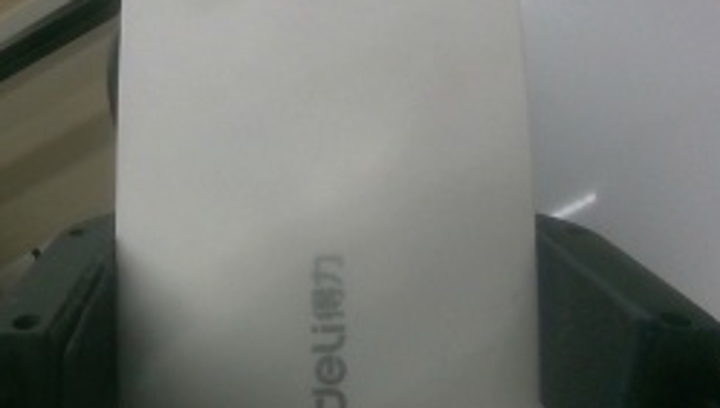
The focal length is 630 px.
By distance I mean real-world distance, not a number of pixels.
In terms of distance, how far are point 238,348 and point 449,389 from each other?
30 mm

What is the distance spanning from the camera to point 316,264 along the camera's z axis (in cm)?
9.0

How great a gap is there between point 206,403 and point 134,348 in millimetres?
13

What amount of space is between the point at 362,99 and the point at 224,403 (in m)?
0.049

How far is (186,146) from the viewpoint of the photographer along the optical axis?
9.0 cm

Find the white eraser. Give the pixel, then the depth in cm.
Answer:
(319, 250), 9.0 cm

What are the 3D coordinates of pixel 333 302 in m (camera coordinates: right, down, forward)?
(-0.004, 0.014, 0.090)

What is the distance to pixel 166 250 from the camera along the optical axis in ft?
0.285

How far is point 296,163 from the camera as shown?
92 mm

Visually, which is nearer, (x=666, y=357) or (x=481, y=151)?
(x=666, y=357)

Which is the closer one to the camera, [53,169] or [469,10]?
[469,10]

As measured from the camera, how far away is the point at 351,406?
8.8 cm

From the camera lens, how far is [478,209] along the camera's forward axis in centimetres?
9.6

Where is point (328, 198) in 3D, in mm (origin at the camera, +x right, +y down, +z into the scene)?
(-5, -1, 92)

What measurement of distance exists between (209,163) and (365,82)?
2.6 centimetres

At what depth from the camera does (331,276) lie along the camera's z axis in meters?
0.090

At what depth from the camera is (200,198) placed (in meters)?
0.089

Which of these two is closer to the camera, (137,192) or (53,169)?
(137,192)
